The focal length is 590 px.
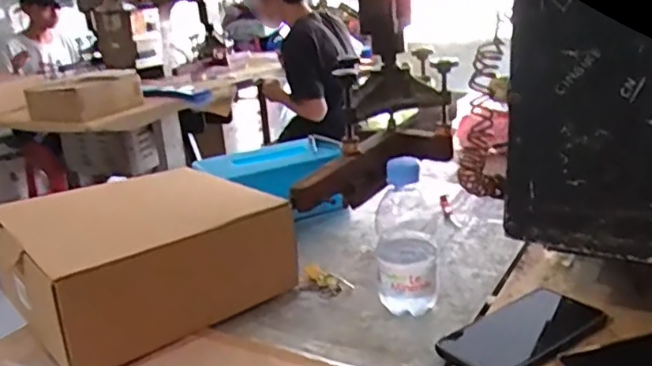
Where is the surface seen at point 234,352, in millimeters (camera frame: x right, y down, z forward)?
(-85, 159, 557)

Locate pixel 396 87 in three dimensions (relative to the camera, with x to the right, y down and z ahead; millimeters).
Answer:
(95, -129, 799)

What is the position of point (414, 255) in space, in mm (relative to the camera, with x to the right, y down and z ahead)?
(88, 72, 589)

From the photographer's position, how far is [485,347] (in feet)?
2.01

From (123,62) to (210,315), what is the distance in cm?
199.9

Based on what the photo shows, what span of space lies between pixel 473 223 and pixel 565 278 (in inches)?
7.11

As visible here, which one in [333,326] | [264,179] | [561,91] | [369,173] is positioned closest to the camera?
[561,91]

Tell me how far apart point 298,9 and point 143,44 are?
666 millimetres

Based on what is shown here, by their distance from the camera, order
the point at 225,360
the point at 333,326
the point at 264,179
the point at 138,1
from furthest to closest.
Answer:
the point at 138,1 > the point at 264,179 > the point at 333,326 > the point at 225,360

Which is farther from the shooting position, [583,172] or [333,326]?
[333,326]

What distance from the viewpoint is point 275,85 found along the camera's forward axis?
215.5 centimetres

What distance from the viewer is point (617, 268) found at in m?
0.63

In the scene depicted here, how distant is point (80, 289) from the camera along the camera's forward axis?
1.755ft

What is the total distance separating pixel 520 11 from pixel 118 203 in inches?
20.34

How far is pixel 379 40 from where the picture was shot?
783mm

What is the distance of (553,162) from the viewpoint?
461 millimetres

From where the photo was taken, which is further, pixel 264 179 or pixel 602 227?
pixel 264 179

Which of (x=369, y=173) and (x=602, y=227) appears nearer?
(x=602, y=227)

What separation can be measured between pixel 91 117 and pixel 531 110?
158.9 centimetres

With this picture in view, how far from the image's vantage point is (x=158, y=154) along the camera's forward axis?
240.0 cm

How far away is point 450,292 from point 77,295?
0.38m

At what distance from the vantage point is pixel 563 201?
0.47m

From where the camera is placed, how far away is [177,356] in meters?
0.57
